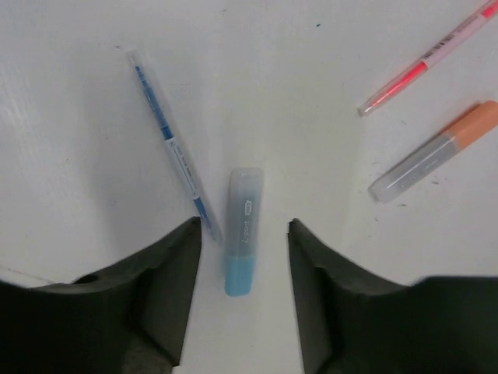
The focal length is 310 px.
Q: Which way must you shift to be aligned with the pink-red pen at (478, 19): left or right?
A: right
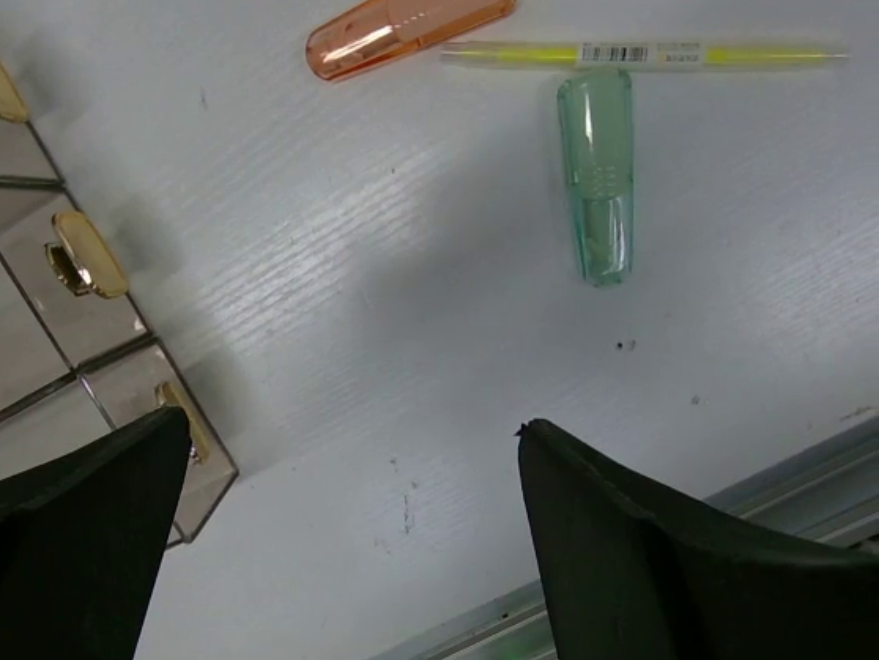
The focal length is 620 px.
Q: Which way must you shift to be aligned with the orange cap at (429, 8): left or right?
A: right
